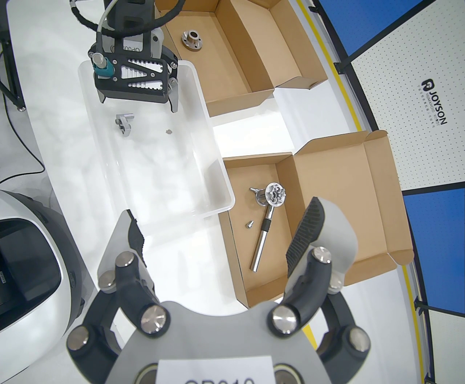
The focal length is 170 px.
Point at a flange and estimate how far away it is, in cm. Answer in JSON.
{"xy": [191, 39], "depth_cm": 43.1}
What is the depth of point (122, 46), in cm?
15.7
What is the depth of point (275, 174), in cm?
49.1
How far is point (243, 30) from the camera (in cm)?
44.7
